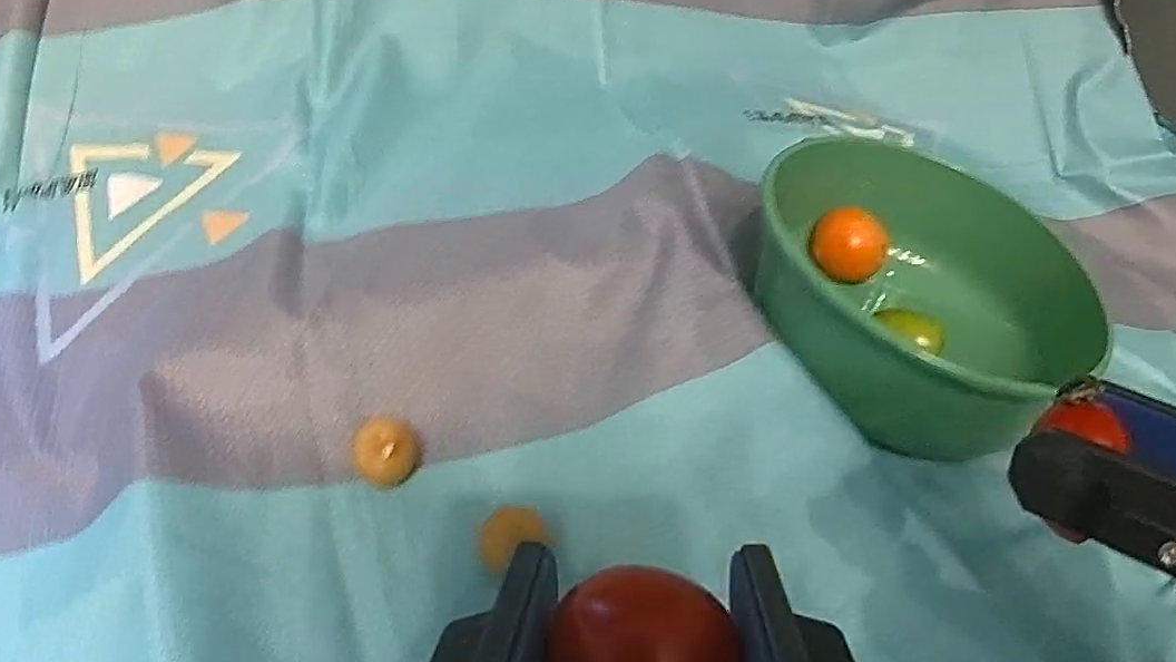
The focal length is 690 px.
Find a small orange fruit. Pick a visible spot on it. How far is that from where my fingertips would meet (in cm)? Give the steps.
Where the fingertips would meet: at (650, 571), depth ≈ 13.1 cm
Small orange fruit: at (850, 244), depth ≈ 38.3 cm
Ahead = object depth - fingertip depth = 38.3 - 13.1 = 25.2 cm
Right of the fingertips ≈ 11.7 cm
Down from the fingertips ≈ -12.1 cm
Straight-line distance = sqrt(ahead^2 + right^2 + down^2) = sqrt(25.2^2 + 11.7^2 + (-12.1)^2) = 30.3 cm
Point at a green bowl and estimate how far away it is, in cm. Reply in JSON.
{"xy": [973, 259], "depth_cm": 40.0}
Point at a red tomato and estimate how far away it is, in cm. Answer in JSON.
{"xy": [639, 651], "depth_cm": 9.5}
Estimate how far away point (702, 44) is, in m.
0.560
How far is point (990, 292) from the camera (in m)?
0.398
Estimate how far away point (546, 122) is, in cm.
45.7
